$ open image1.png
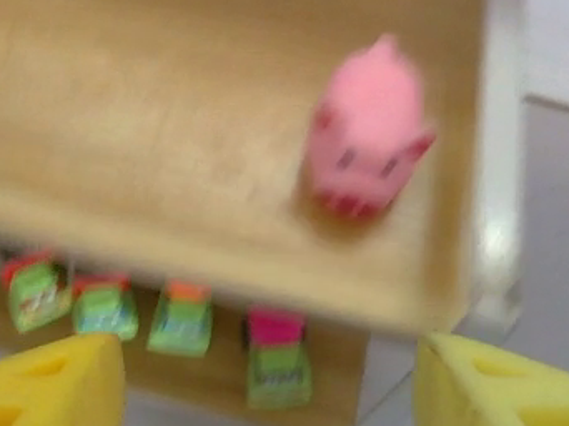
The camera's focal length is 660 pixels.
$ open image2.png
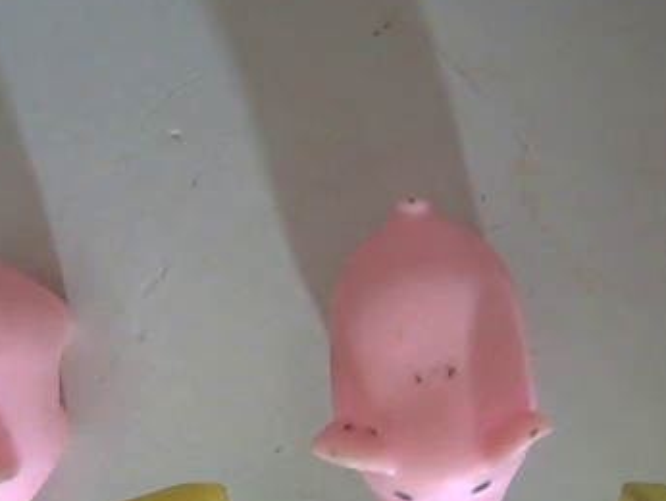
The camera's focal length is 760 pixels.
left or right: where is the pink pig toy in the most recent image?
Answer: Right
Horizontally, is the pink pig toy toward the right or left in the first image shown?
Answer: Right
